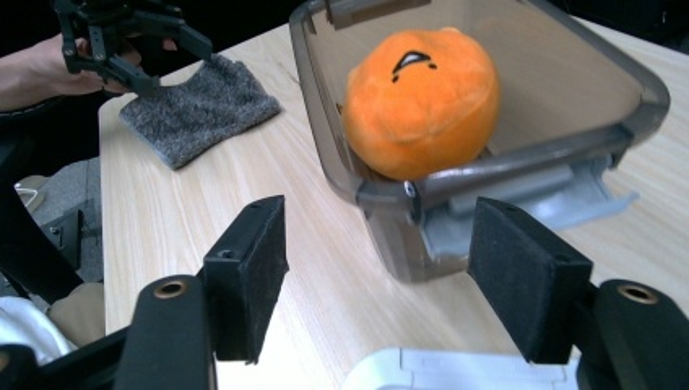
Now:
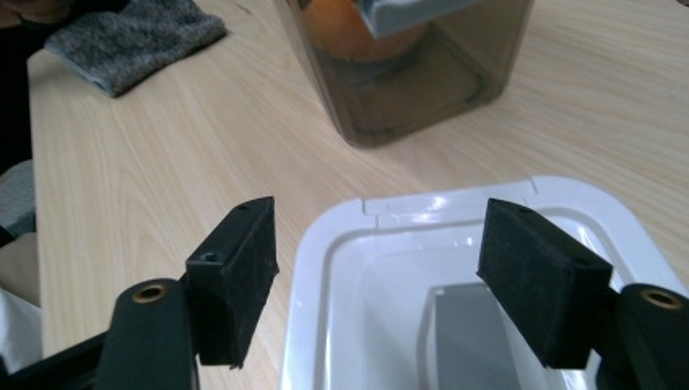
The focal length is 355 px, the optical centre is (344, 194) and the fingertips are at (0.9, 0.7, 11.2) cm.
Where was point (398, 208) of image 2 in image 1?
[433, 367]
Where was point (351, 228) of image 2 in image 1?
[389, 382]
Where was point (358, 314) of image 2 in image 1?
out of view
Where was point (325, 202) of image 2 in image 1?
[365, 336]
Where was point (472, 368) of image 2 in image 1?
out of view
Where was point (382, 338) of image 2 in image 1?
out of view
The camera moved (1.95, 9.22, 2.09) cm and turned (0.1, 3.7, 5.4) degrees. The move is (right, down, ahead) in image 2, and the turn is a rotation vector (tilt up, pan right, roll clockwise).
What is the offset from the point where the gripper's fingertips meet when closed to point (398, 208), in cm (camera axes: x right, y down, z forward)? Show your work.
Match in image 1: (433, 367)
Lens distortion: small
Corrected for the turn = (433, 367) rotated by (-0.1, -3.7, -5.4) degrees = (425, 357)
Disparity in y = 357 - 208 = 149 px
Pixels from centre = 357 - 194 = 163 px
Depth = (focal length * move down - pixels from centre * move ahead) / disparity = (355 * 9.22 - 163 * 2.09) / 149 = (3273.1 - 340.67) / 149 = 2932.43 / 149 = 19.7 cm
Right of the camera = (x - centre x) * depth / focal length = (398 - 344) * 19.7 / 355 = 3.0 cm
Down from the camera = (y - centre y) * depth / focal length = (208 - 194) * 19.7 / 355 = 0.8 cm
From the fingertips = (right, down, depth) - fingertips = (3.0, 0.8, 19.7) - (0.9, 0.7, 11.2) = (2.1, 0.1, 8.5) cm
Would the fingertips close on that exact spot? no
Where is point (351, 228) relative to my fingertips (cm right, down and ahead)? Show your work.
Match in image 1: (389, 382)
Lens distortion: small
Corrected for the turn = (389, 382) rotated by (-0.1, -3.7, -5.4) degrees = (383, 377)
Disparity in y = 377 - 228 = 149 px
Pixels from centre = 377 - 194 = 183 px
Depth = (focal length * move down - pixels from centre * move ahead) / disparity = (355 * 9.22 - 183 * 2.09) / 149 = (3273.1 - 382.47) / 149 = 2890.63 / 149 = 19.4 cm
Right of the camera = (x - centre x) * depth / focal length = (351 - 344) * 19.4 / 355 = 0.4 cm
Down from the camera = (y - centre y) * depth / focal length = (228 - 194) * 19.4 / 355 = 1.9 cm
From the fingertips = (right, down, depth) - fingertips = (0.4, 1.9, 19.4) - (0.9, 0.7, 11.2) = (-0.5, 1.2, 8.2) cm
Would the fingertips close on that exact spot? no
